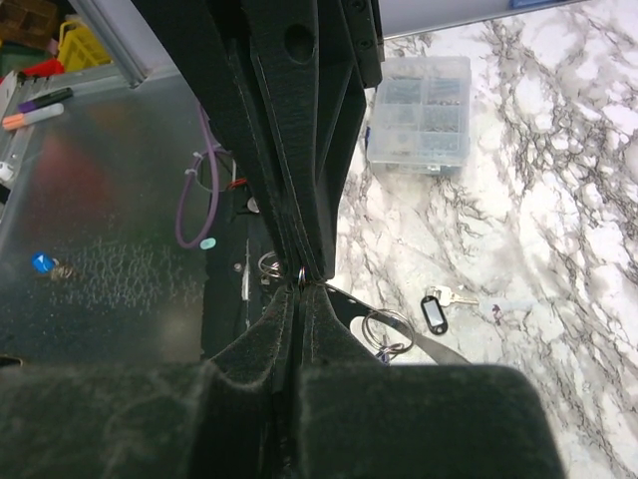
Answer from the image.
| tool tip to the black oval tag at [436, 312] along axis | 15 cm |
